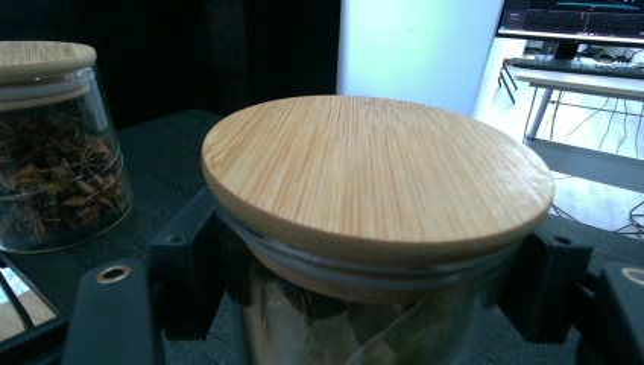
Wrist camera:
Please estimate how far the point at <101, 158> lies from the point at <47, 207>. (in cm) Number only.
3.1
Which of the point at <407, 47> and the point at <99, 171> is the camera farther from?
point at <407, 47>
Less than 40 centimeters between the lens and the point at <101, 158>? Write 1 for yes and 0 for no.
1
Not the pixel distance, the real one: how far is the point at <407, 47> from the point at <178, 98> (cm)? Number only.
106.2
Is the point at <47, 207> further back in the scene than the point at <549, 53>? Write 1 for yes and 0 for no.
0
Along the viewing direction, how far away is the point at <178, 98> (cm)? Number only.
129.6
